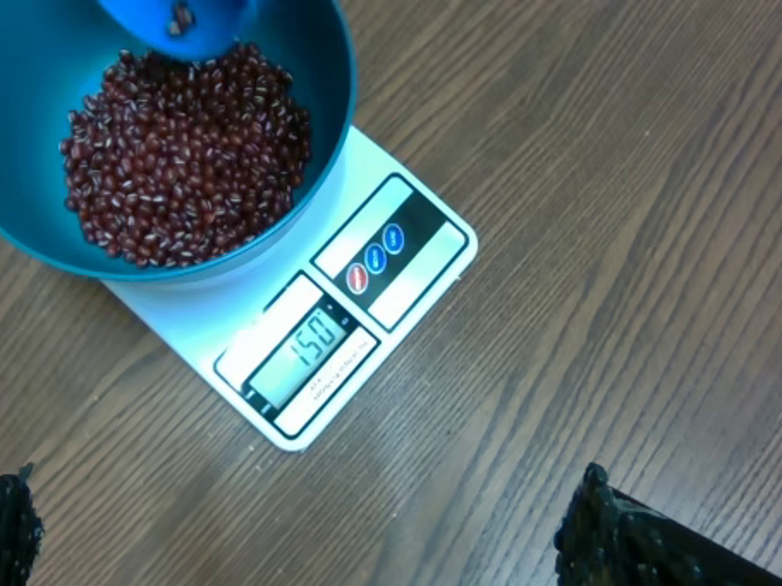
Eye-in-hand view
The Euclidean distance from the gripper fingertips to the display at x=301, y=353 is 18.7 centimeters.
In the wrist camera view, aligning the jaws with the bowl at x=35, y=50 takes a move of 12.8 centimeters left and 6.8 centimeters up.
Along where the gripper points, the separation between its tips and the bowl at x=35, y=50 is 21.5 centimeters.
